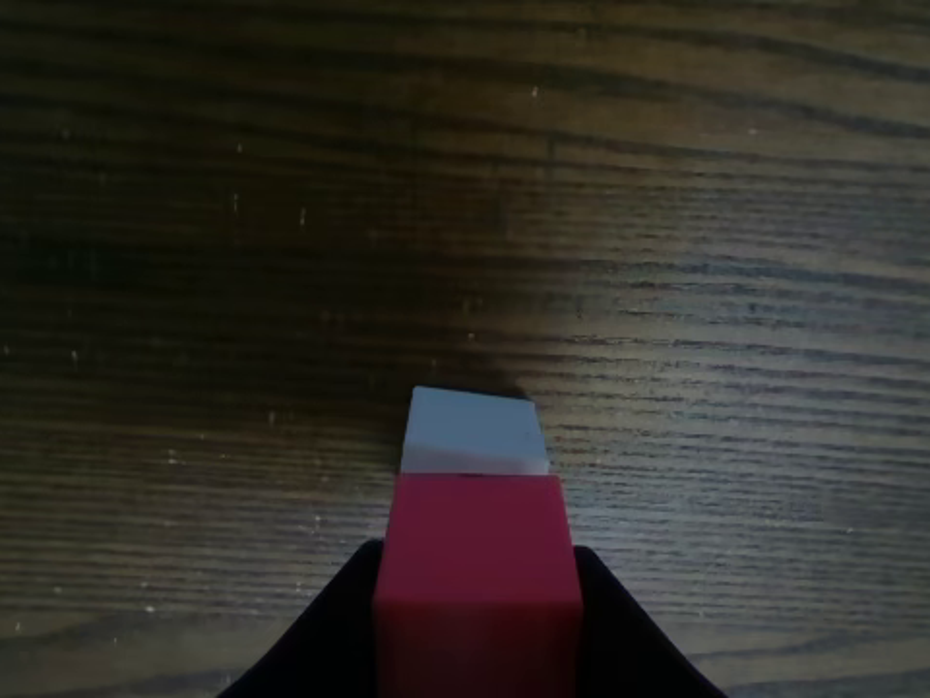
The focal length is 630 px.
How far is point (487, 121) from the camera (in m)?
0.117
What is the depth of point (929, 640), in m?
0.157
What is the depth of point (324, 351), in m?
0.131
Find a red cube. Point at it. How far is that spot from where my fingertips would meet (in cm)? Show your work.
Where the fingertips would meet: pixel (470, 583), depth ≈ 9.6 cm
Red cube: pixel (475, 590), depth ≈ 7.8 cm
Ahead = object depth − fingertip depth = 7.8 − 9.6 = -1.8 cm
Right of the fingertips ≈ 0.1 cm
Down from the fingertips ≈ -0.6 cm
Total distance = √(ahead² + right² + down²) = √((-1.8)² + 0.1² + (-0.6)²) = 1.9 cm
